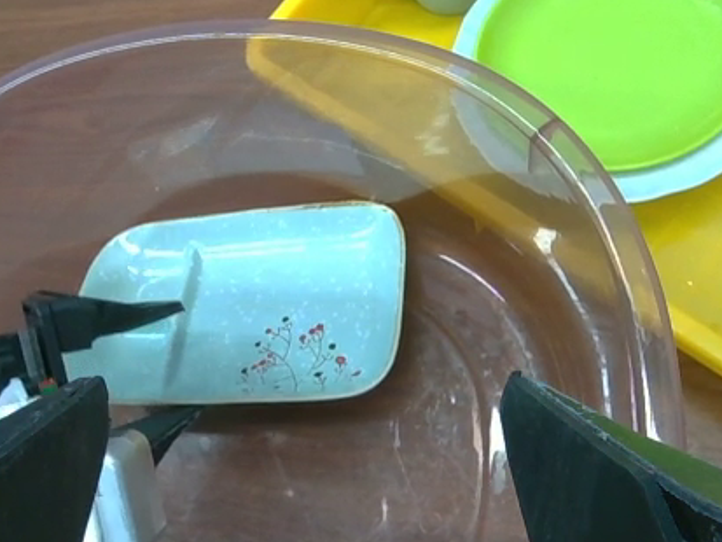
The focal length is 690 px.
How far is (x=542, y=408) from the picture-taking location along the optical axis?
4.95 inches

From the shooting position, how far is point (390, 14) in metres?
0.50

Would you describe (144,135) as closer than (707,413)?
No

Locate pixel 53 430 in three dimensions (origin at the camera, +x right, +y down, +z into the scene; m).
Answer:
(-0.052, 0.027, 0.112)

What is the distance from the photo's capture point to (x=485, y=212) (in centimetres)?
36.3

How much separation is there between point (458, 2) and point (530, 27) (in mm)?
65

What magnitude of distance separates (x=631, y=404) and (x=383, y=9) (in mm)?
356

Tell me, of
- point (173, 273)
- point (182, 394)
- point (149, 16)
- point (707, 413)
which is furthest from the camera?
point (149, 16)

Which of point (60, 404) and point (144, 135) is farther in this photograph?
point (144, 135)

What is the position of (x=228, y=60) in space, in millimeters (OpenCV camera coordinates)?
(-65, -103, 339)

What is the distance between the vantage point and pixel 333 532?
1.265 ft

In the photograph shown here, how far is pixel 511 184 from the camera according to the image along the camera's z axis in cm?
31.2

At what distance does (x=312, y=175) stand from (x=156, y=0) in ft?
0.88

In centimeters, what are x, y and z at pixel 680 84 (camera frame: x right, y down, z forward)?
(17.3, -10.1, 39.0)

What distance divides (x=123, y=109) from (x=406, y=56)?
172 mm

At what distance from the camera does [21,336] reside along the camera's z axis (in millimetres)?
262

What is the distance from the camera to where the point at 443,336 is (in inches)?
16.14

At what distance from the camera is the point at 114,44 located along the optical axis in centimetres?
34.0

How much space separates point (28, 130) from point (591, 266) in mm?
302

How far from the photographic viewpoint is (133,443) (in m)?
0.22

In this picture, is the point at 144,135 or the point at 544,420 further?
the point at 144,135

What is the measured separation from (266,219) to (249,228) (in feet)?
0.04

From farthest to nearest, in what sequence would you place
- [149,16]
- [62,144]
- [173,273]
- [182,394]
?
[149,16], [173,273], [182,394], [62,144]
